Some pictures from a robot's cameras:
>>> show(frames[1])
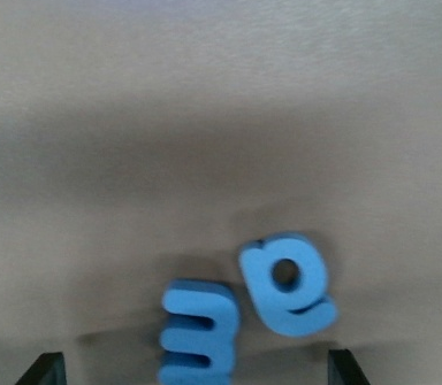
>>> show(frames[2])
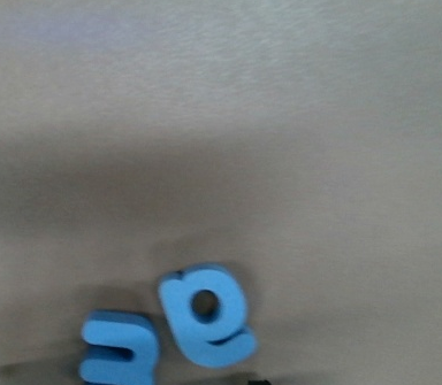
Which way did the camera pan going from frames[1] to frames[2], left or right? Right.
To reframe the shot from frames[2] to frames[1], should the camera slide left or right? Left.
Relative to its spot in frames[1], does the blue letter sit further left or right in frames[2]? Left.
